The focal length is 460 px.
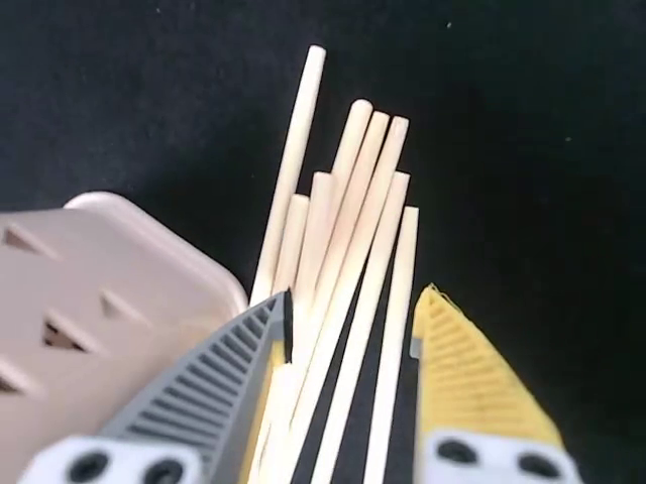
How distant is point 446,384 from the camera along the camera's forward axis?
0.097 metres

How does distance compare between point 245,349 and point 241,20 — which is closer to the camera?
point 245,349

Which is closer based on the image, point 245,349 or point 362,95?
point 245,349

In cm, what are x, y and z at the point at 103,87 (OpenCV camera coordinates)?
(-6.5, -4.7, 14.5)

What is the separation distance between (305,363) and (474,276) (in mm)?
57

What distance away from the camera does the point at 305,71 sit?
13.1 cm

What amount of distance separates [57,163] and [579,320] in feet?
0.546

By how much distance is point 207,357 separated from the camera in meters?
0.101

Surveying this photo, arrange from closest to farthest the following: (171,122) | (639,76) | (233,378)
1. (233,378)
2. (639,76)
3. (171,122)

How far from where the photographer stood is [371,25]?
0.128 meters

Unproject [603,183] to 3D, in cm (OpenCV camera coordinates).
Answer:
(7.8, -1.4, 12.3)

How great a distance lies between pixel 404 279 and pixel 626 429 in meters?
0.075

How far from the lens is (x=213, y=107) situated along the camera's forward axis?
13.8 centimetres

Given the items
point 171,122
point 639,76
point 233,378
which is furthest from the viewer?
point 171,122

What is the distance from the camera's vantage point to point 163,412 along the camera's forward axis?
0.085m

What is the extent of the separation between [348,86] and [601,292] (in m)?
0.090

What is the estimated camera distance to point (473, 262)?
0.431 feet

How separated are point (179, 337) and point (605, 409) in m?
0.120

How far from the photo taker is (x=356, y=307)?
13.9 centimetres

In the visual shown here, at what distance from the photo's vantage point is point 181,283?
0.135 metres

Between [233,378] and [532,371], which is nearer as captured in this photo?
[233,378]

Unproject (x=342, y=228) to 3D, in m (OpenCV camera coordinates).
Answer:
(0.009, -0.002, 0.135)

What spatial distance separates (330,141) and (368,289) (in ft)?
0.149
